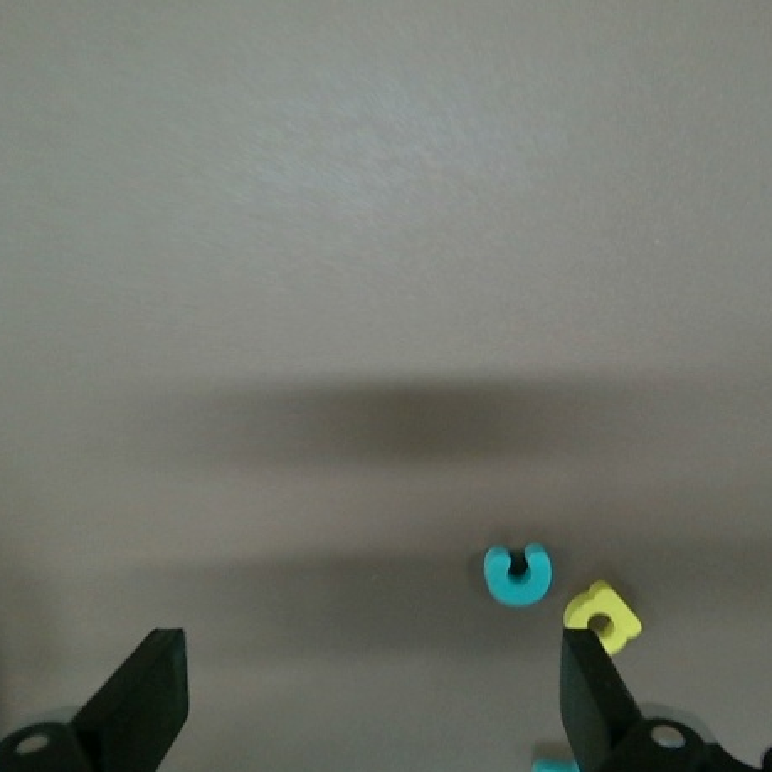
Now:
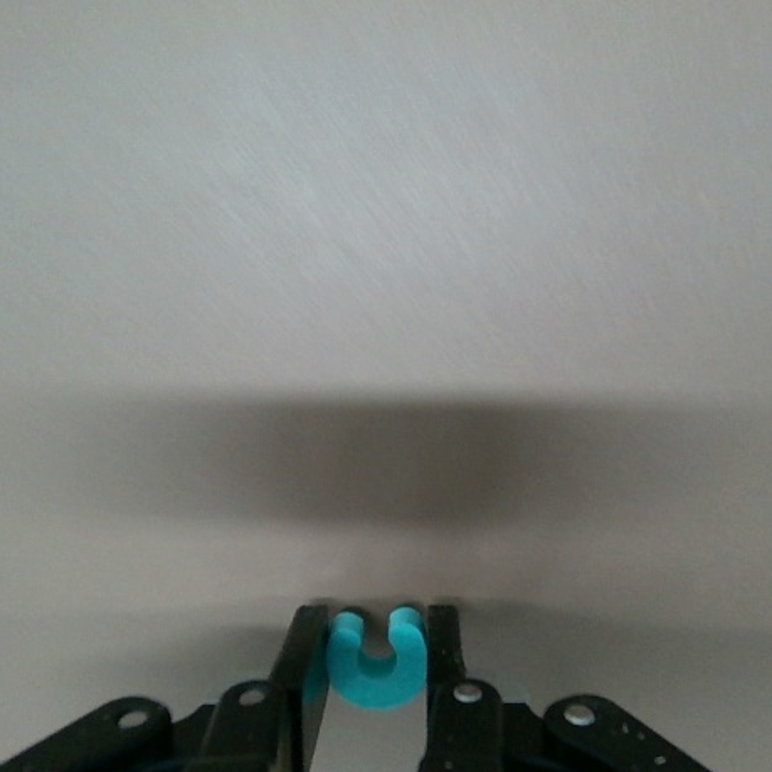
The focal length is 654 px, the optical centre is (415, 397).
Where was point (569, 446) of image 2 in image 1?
[584, 414]
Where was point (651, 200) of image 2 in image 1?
[624, 251]
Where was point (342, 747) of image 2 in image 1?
[452, 622]
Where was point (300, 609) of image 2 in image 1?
[420, 534]
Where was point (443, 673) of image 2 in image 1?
on the gripper
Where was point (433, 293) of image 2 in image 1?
[488, 324]
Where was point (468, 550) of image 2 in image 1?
[524, 487]
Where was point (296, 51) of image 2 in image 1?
[389, 180]
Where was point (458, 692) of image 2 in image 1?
on the gripper
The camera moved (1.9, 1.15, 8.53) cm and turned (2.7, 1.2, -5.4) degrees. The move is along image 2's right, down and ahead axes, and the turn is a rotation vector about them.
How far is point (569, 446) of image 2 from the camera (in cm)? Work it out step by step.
In image 1: (584, 414)
Lens distortion: small
Without the rotation = (584, 414) rotated by (-2.7, -1.2, 5.4) degrees = (566, 460)
Disparity in y = 460 − 446 = 14 px
Pixels from centre = 460 − 397 = 63 px
Depth = (focal length × move down − pixels from centre × move ahead) ÷ disparity = (654 × 1.15 − 63 × 8.53) ÷ 14 = (752.1 − 537.39) ÷ 14 = 214.71 ÷ 14 = 15.3 cm
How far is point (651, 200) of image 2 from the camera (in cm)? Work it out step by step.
In image 1: (624, 251)
Lens distortion: small
Without the rotation = (624, 251) rotated by (-2.7, -1.2, 5.4) degrees = (618, 303)
Disparity in y = 303 − 200 = 103 px
Pixels from centre = 303 − 397 = -94 px
Depth = (focal length × move down − pixels from centre × move ahead) ÷ disparity = (654 × 1.15 − (-94) × 8.53) ÷ 103 = (752.1 − (-801.82)) ÷ 103 = 1553.92 ÷ 103 = 15.1 cm
